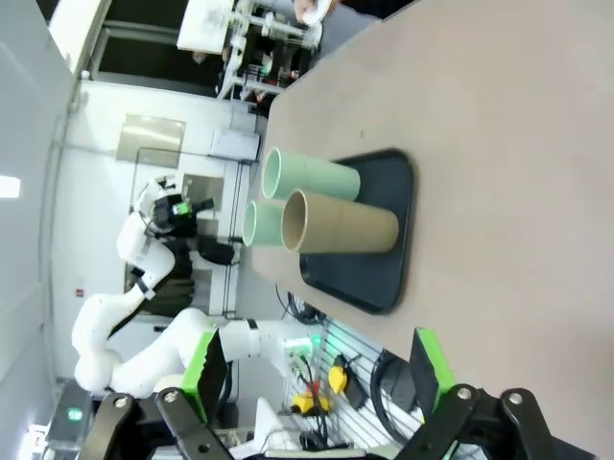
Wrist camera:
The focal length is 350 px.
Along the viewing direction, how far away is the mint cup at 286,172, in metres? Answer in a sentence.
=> The z-distance from the camera to the mint cup at 286,172 is 0.531m.
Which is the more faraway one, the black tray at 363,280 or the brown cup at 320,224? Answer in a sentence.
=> Of the black tray at 363,280 and the brown cup at 320,224, the one sitting further away is the black tray.
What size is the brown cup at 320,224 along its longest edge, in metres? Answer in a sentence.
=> The estimated length of the brown cup at 320,224 is 0.171m.
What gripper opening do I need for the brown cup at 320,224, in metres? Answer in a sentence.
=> A gripper closing on the brown cup at 320,224 needs an opening of about 0.072m.
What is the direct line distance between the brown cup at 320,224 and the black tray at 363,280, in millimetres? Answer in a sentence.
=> The estimated distance from the black tray at 363,280 to the brown cup at 320,224 is 181mm.
